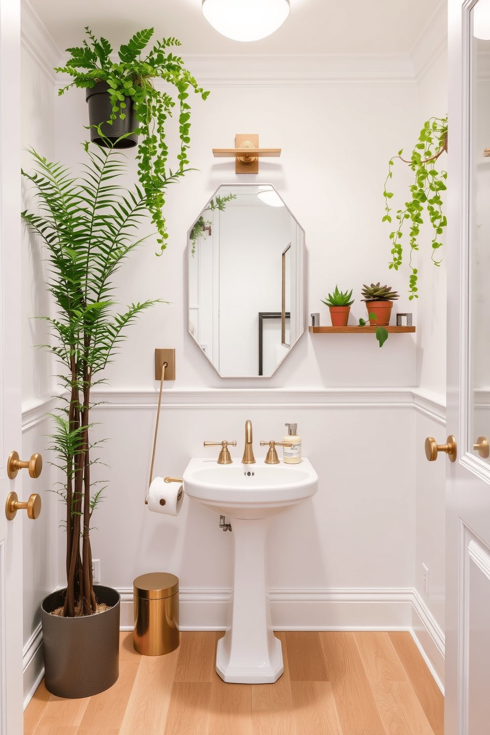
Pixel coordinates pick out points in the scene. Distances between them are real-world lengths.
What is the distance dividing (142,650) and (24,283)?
1.47 m

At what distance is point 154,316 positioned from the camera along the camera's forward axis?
241 cm

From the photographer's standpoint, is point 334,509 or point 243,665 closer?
point 243,665

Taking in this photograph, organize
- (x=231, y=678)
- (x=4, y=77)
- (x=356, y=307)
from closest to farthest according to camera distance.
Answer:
(x=4, y=77) → (x=231, y=678) → (x=356, y=307)

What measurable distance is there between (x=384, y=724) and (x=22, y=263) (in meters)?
1.95

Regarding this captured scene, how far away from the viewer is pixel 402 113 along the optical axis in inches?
93.8

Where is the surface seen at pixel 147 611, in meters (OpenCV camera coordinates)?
(-0.38, 0.95, 2.23)

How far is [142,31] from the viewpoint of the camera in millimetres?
2045

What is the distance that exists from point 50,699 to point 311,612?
3.51ft

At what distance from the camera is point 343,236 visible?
2.42 meters

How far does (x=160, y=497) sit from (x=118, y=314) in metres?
0.78

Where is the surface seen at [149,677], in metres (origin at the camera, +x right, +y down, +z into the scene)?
(-0.35, 1.13, 2.09)

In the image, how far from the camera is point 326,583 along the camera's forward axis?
8.07 feet

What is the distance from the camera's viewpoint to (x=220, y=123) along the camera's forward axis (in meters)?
2.38

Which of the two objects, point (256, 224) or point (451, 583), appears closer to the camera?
point (451, 583)

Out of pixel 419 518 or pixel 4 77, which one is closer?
pixel 4 77

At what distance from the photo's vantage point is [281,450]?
2434mm

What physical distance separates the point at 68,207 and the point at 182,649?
1.74 meters

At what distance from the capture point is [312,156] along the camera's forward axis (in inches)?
94.4

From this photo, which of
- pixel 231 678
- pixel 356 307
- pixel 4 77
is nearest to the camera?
pixel 4 77

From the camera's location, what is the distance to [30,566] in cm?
206

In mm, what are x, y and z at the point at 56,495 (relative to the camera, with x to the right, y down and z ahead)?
(-784, 534, 2387)

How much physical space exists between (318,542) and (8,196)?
1893mm
